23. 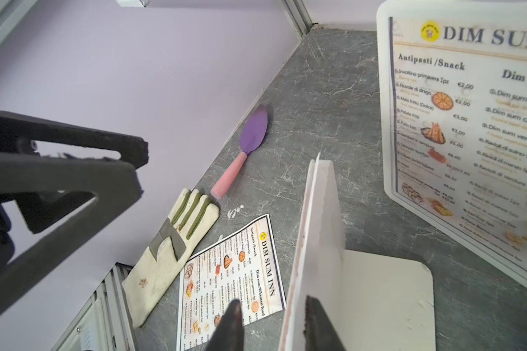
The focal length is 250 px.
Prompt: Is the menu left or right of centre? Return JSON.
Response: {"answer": "right"}

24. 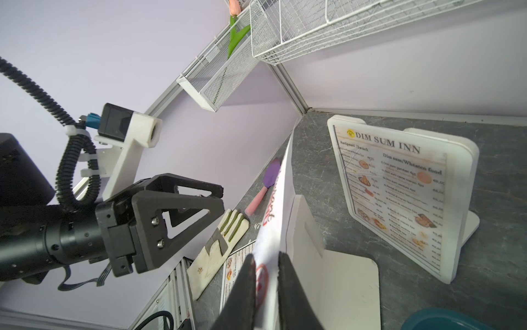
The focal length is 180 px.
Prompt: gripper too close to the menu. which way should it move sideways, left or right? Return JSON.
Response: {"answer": "left"}

